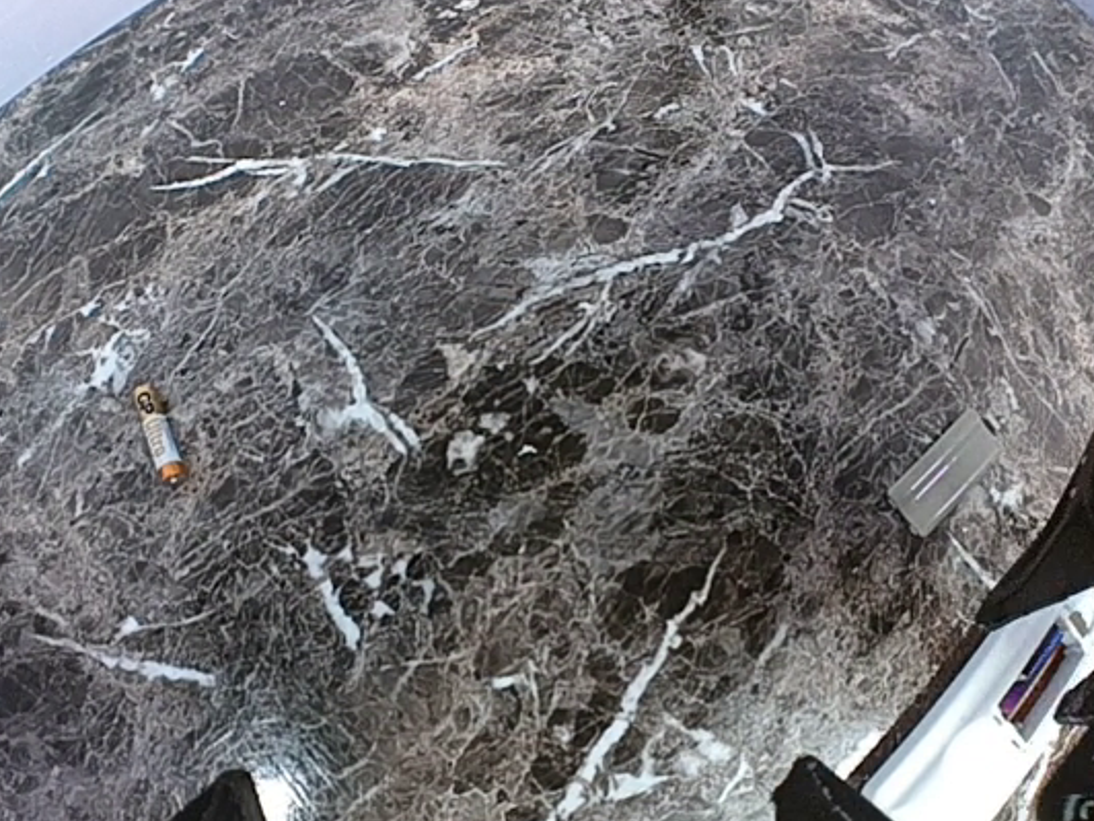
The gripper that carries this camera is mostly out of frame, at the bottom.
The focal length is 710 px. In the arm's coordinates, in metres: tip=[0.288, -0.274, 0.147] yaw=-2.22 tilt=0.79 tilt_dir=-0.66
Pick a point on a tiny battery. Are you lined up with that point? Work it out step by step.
Tiny battery: pixel (151, 406)
Where the gripper would land, going straight down: (520, 745)
Gap right in the image ≈ -0.144 m
Gap up in the image ≈ 0.124 m
Image right, in the arm's axes = (cos(yaw), sin(yaw)) = (cos(-2.22), sin(-2.22)) = (-0.605, -0.797)
Image up, in the arm's axes = (-sin(yaw), cos(yaw)) = (0.797, -0.605)
Move = gap right × image right + gap up × image up = -0.144 × (-0.605, -0.797) + 0.124 × (0.797, -0.605) = (0.186, 0.040) m
Goal = tip + move = (0.288, -0.274) + (0.186, 0.040) = (0.474, -0.234) m
Distance to move = √(0.186² + 0.040²) = 0.190 m
Lined up (within 0.02 m)? 0.190 ≥ 0.02, so no
